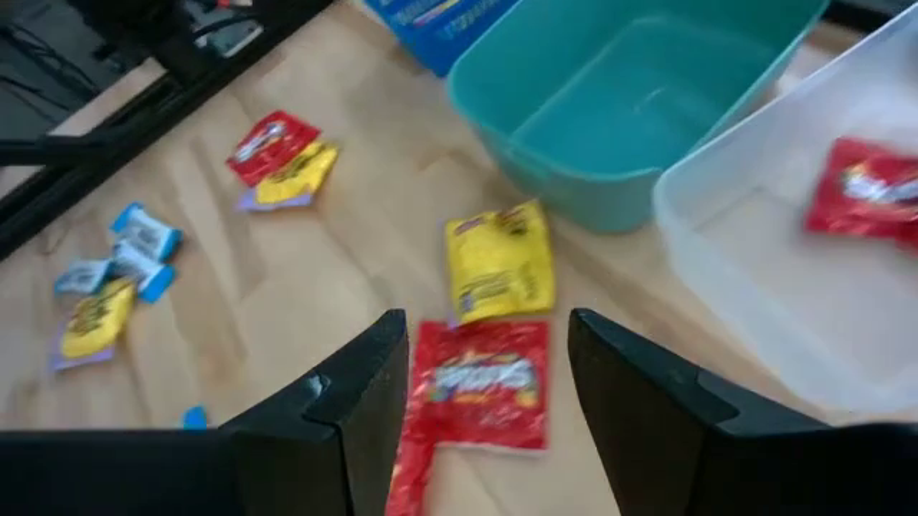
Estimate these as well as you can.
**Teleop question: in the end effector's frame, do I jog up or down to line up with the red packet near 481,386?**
down

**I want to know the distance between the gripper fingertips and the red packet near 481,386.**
16.4 centimetres

